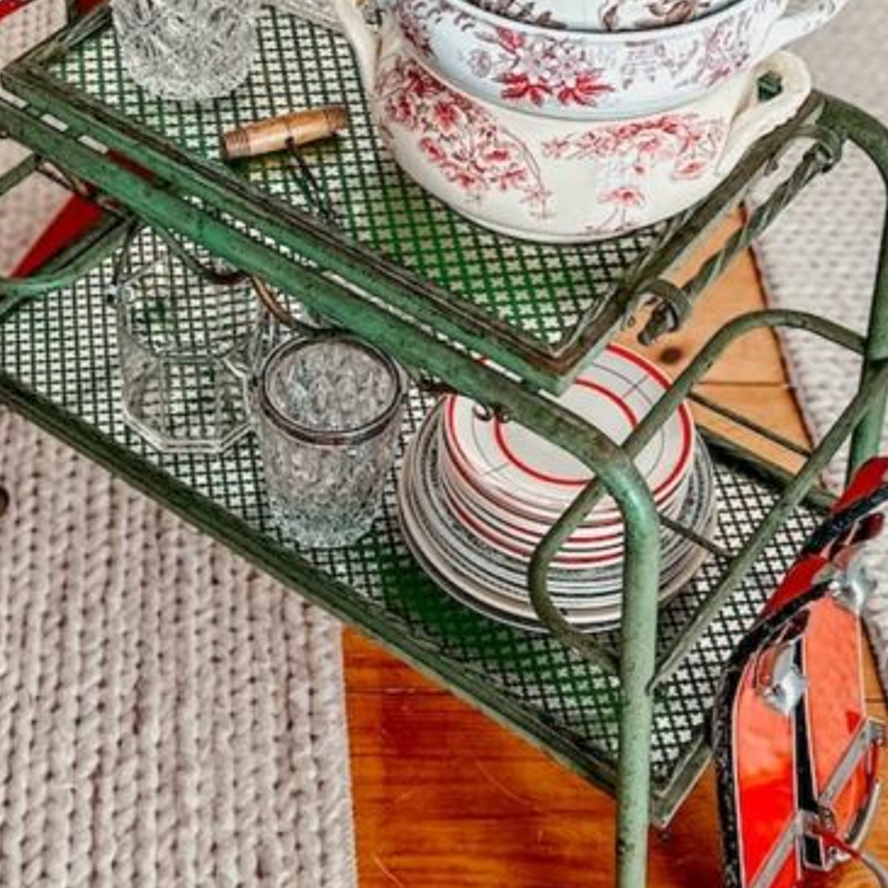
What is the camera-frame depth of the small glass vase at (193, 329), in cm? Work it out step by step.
Edge pixels: (176, 239), (176, 457)
Actual size parallel to the image plane ≈ 16.3 cm
Size in the image = 457 − 239 = 218 px
Focal length ≈ 1980 px
Depth = focal length × actual size / size in the image = 1980 × 16.3 / 218 = 148.0 cm
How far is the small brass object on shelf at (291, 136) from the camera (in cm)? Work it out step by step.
Edge pixels: (222, 149), (346, 121)
Actual size parallel to the image plane ≈ 7.6 cm
Size in the image = √((346 − 222)² + (149 − 121)²) = 127 px
Depth = focal length × actual size / size in the image = 1980 × 7.6 / 127 = 118.5 cm
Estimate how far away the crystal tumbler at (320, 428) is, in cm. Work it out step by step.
Edge pixels: (330, 332), (330, 551)
Actual size parallel to the image plane ≈ 15.1 cm
Size in the image = 551 − 332 = 219 px
Depth = focal length × actual size / size in the image = 1980 × 15.1 / 219 = 136.5 cm
